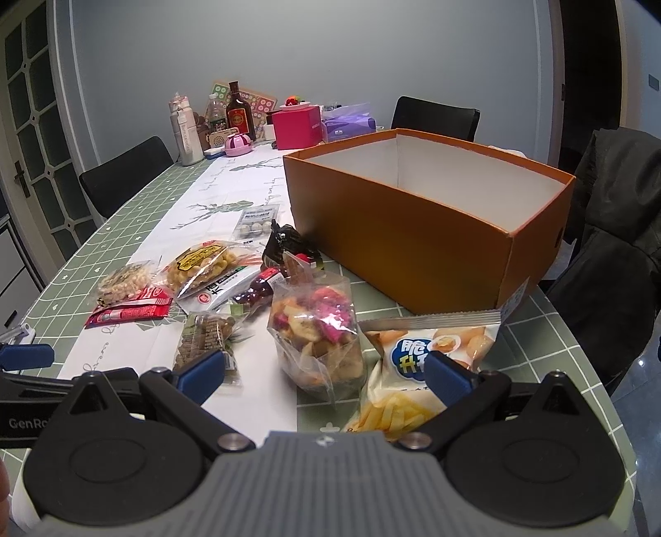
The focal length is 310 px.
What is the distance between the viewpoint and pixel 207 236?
46.1cm

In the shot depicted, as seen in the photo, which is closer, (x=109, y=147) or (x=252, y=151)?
(x=252, y=151)

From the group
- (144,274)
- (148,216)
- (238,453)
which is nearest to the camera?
(238,453)

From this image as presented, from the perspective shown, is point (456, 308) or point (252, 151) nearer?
point (456, 308)

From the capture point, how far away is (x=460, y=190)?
1.338 ft

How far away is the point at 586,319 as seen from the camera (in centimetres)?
47.9

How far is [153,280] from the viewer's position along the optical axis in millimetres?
370

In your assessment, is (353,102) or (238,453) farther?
(353,102)

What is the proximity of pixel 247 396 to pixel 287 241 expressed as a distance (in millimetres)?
191

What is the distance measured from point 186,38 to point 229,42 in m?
0.183

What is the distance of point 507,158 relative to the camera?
320 mm

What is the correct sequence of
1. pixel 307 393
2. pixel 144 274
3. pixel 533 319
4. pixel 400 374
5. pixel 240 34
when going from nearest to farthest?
pixel 400 374 < pixel 307 393 < pixel 533 319 < pixel 144 274 < pixel 240 34

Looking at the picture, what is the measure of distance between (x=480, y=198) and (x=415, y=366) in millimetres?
305

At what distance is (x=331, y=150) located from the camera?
15.76 inches

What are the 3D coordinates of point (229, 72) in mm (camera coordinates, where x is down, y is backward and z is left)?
(-781, -938, 369)

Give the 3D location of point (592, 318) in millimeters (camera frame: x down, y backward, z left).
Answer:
(83, -468, -556)

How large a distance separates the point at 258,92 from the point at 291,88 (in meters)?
0.125

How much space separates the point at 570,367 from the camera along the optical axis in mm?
202

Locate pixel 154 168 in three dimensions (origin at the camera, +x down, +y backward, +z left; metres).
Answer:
(-0.391, -0.923, 0.609)

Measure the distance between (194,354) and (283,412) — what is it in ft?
0.304

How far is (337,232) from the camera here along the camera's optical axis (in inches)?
13.29

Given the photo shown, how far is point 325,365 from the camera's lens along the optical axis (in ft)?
0.657

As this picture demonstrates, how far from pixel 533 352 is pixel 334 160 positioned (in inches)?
13.47
